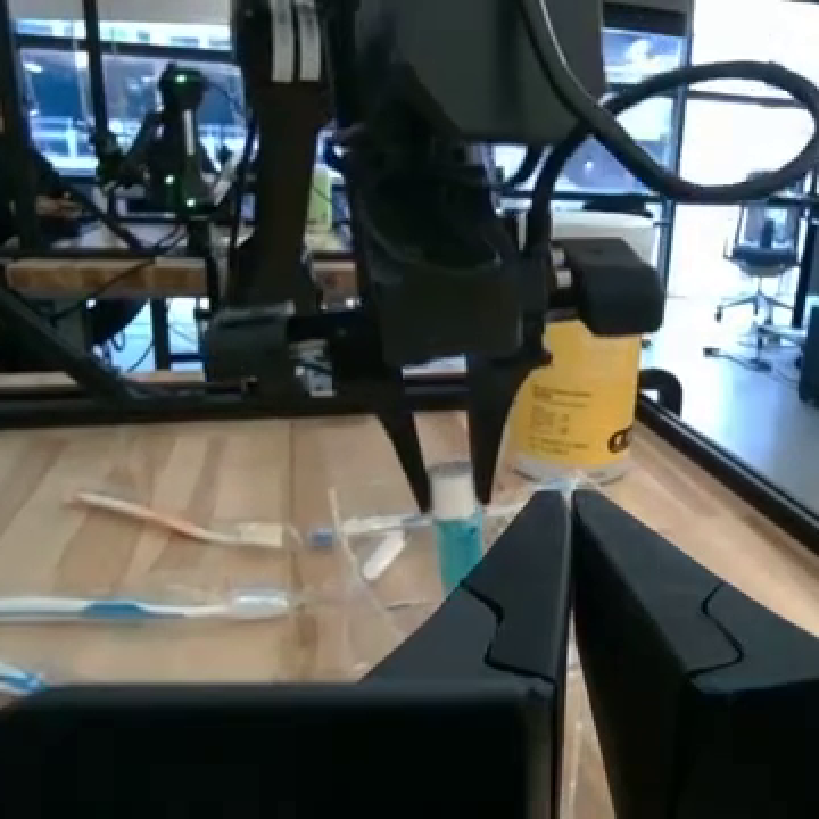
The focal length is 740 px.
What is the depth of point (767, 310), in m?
4.618
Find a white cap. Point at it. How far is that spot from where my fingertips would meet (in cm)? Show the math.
Where the fingertips would meet: at (582, 529), depth ≈ 10.9 cm
White cap: at (451, 476), depth ≈ 29.6 cm
Forward = object depth − fingertip depth = 29.6 − 10.9 = 18.7 cm
Right of the fingertips ≈ -3.4 cm
Down from the fingertips ≈ 1.1 cm
Total distance = √(forward² + right² + down²) = √(18.7² + (-3.4)² + 1.1²) = 19.0 cm
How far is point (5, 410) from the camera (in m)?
0.665
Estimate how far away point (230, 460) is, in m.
0.624
